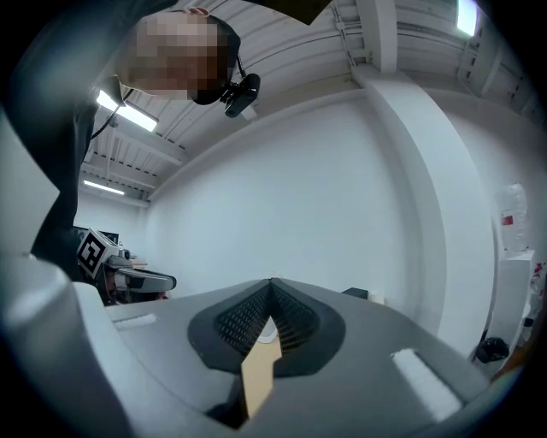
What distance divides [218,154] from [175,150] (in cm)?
126.2

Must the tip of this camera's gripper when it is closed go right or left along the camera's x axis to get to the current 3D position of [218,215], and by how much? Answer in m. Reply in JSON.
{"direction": "left", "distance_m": 0.677}

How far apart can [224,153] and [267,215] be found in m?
1.222

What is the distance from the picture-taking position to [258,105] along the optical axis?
4.620 feet

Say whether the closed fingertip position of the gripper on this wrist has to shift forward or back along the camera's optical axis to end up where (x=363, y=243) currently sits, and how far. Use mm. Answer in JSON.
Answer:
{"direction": "forward", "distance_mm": 667}

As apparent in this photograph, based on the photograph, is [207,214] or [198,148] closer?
[207,214]

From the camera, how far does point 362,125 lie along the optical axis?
887 mm

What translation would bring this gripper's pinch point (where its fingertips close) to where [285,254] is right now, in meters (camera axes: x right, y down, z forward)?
(0.103, 0.255, 0.918)

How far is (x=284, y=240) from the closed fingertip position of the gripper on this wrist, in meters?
0.965

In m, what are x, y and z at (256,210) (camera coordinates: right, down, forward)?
(-0.168, -0.065, 1.248)

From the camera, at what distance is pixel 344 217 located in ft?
2.857

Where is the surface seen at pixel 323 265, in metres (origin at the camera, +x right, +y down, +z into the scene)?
(0.359, 0.356, 0.872)

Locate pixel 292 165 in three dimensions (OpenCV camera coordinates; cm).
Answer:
(17.3, -47.6, 114.9)

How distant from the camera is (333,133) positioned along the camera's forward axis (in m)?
1.009

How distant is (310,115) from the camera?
3.788 ft

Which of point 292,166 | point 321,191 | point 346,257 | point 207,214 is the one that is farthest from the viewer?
point 207,214

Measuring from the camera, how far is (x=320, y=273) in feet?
2.858

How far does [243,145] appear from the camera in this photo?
60.23 inches

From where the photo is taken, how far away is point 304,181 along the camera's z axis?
1.066 metres

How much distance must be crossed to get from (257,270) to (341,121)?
162.1 cm

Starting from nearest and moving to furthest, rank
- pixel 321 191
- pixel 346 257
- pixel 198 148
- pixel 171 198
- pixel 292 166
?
pixel 346 257 → pixel 321 191 → pixel 292 166 → pixel 198 148 → pixel 171 198

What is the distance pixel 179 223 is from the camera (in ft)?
6.569

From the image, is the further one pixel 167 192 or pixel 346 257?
pixel 167 192

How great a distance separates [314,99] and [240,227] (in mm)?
1584

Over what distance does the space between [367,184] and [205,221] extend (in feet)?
5.996

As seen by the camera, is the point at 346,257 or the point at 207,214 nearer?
the point at 346,257

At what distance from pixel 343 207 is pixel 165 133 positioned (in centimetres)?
303.3
